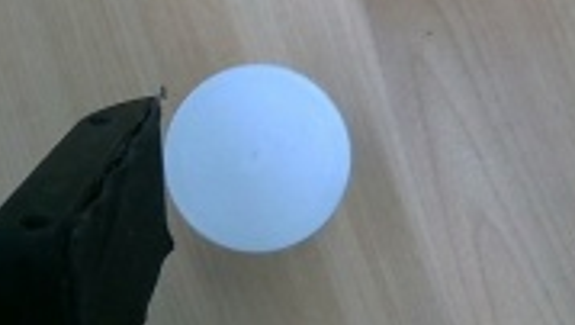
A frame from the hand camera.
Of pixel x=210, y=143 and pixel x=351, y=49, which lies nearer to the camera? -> Pixel x=210, y=143.
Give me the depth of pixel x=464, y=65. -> 20.1cm.
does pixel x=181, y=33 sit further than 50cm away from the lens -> No.
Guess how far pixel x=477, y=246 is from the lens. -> 20.1cm.
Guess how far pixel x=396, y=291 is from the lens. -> 20.2cm.
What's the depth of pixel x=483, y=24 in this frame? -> 20.1cm.
